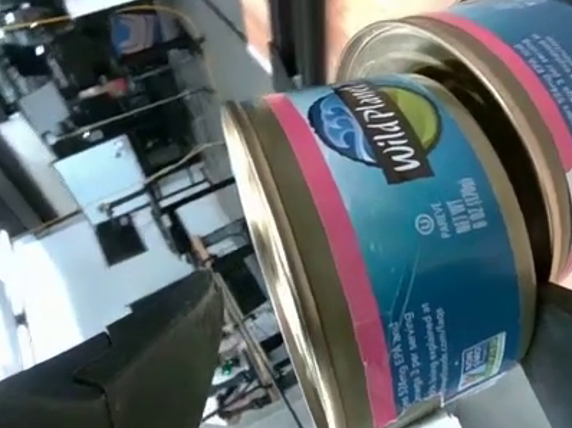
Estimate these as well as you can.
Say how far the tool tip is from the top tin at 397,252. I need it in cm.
I estimate 3.3 centimeters.
